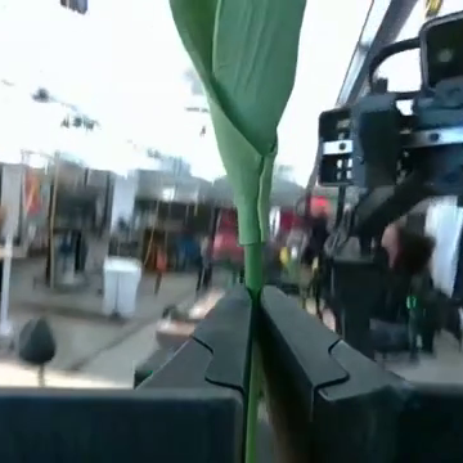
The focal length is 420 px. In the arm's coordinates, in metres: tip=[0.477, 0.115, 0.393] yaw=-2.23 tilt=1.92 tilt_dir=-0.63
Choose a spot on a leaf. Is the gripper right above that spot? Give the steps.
Leaf: pixel (241, 77)
Spot straight below the gripper: below the image
Gap right in the image ≈ -0.009 m
Gap up in the image ≈ -0.017 m, after correcting for the viewing angle (in raw pixels, the point is above the landing spot)
Image right, in the arm's axes = (cos(yaw), sin(yaw)) = (cos(-2.23), sin(-2.23)) = (-0.612, -0.790)
Image up, in the arm's axes = (-sin(yaw), cos(yaw)) = (0.790, -0.612)
Move = gap right * image right + gap up * image up = -0.009 * (-0.612, -0.790) + (-0.017) * (0.790, -0.612) = (-0.008, 0.018) m
Target = tip + move = (0.477, 0.115) + (-0.008, 0.018) = (0.469, 0.133) m
Length of the move = sqrt((-0.008)^2 + 0.018^2) = 0.01970 m
Lined up (within 0.02 m)? 0.01970 < 0.02, so yes
